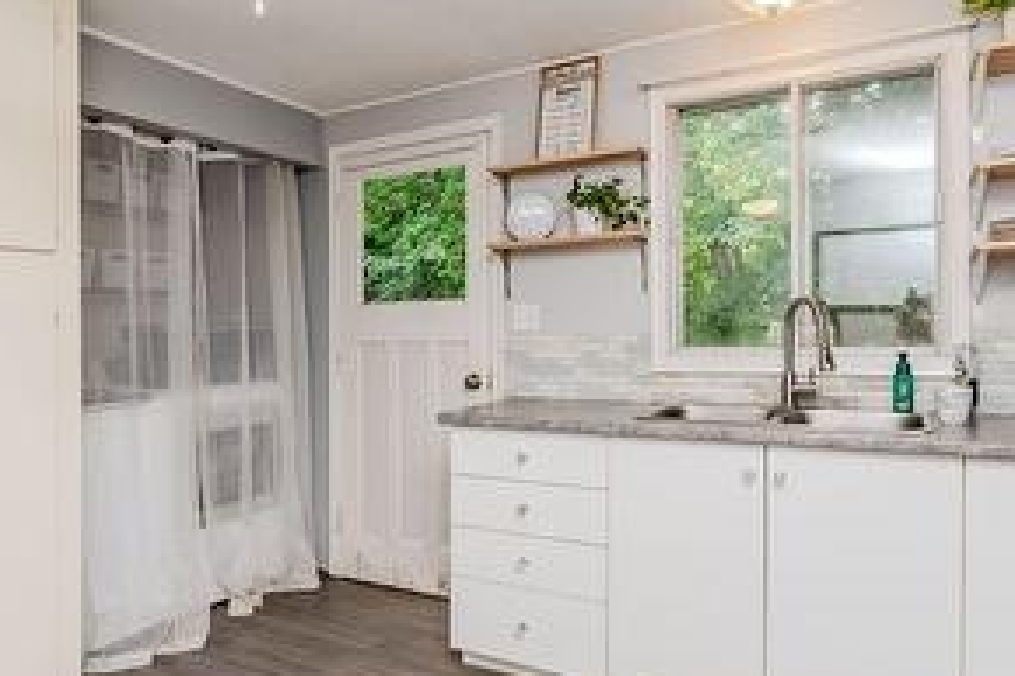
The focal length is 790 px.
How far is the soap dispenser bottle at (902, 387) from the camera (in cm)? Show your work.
Edges: (903, 350), (902, 415)
Actual size ≈ 20.5 cm
Size in pixels = sqrt((903 - 902)^2 + (415 - 350)^2) = 65 px
Depth = focal length * actual size / size in pixels = 790 * 20.5 / 65 = 249.2 cm
